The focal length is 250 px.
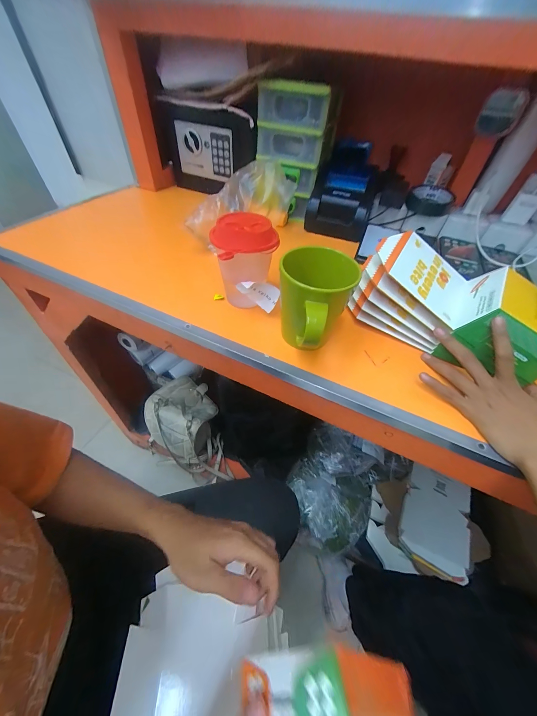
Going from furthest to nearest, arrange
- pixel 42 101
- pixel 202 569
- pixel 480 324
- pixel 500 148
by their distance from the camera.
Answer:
pixel 42 101 → pixel 500 148 → pixel 480 324 → pixel 202 569

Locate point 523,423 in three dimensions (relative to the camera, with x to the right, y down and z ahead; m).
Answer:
(0.249, 0.064, 0.249)

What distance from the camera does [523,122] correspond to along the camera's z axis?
0.49 m

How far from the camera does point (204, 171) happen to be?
651mm

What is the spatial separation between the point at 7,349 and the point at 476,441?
2.35 m

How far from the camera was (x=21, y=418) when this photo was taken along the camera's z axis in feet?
0.92

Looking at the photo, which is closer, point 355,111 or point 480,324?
point 480,324

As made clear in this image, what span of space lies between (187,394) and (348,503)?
645 mm

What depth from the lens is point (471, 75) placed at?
1.549 ft

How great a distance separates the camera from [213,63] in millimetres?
470

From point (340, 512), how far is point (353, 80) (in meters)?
1.05

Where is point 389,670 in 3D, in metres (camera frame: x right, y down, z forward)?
(0.100, 0.258, 0.210)

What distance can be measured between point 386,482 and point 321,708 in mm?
823

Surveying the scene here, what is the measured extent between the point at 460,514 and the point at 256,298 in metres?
0.96

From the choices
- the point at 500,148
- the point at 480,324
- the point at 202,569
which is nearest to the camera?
the point at 202,569

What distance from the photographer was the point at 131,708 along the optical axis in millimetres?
301

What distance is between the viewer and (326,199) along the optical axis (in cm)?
53.7

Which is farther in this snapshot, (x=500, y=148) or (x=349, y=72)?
(x=500, y=148)

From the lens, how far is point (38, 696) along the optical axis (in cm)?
25.1

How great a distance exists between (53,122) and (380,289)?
4.869ft

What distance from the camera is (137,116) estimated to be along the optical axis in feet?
1.74

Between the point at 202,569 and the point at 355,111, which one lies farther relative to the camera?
the point at 355,111

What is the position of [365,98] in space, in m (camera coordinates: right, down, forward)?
(0.202, -0.542, 0.532)
